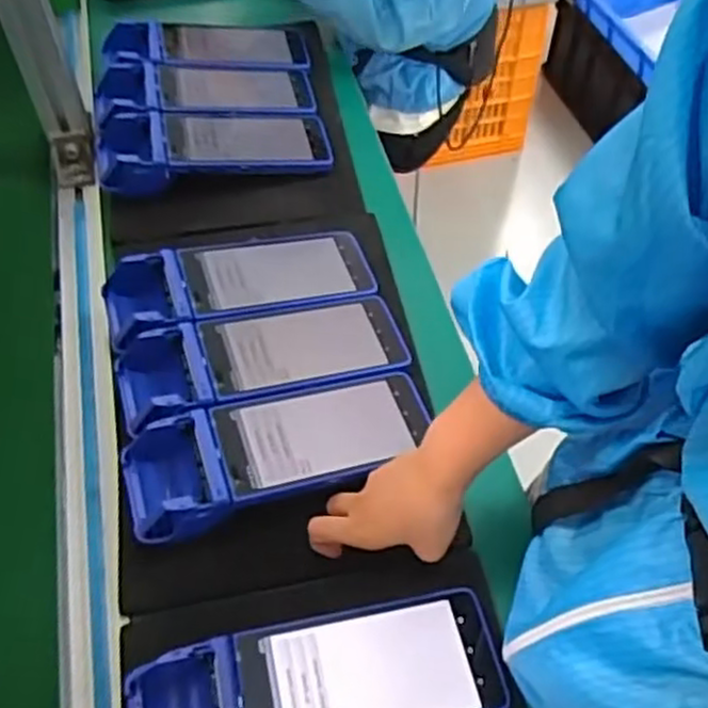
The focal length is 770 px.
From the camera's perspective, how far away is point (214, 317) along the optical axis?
626 millimetres

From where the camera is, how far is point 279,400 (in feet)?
1.932

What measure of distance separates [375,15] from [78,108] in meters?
0.333

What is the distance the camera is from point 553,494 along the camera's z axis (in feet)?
1.608

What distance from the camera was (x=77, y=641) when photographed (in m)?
0.531

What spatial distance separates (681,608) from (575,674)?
71 millimetres

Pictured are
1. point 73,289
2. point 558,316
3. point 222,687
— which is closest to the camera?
point 558,316

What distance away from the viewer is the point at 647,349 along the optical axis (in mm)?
370

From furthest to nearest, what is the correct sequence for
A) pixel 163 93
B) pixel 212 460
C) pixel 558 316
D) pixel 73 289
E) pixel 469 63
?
pixel 469 63
pixel 163 93
pixel 73 289
pixel 212 460
pixel 558 316

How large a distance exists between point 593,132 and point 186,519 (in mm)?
1742

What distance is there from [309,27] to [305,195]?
321mm

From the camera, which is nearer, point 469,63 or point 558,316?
point 558,316

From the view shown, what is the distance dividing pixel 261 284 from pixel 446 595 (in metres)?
0.295

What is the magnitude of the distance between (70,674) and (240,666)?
5.24 inches

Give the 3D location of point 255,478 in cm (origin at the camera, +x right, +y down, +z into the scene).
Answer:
(-6.9, 8.7, 54.6)

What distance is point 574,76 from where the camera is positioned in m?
1.889

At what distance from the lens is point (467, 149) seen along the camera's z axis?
1822 millimetres

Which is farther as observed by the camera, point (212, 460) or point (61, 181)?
point (61, 181)

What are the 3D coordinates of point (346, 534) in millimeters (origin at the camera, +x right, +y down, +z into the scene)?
(-5, 120, 518)

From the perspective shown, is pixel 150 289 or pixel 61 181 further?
pixel 61 181

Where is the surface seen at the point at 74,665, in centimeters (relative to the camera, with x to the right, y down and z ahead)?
(-18.5, 20.6, 52.4)

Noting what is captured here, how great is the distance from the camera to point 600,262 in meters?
0.335

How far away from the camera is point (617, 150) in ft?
1.128
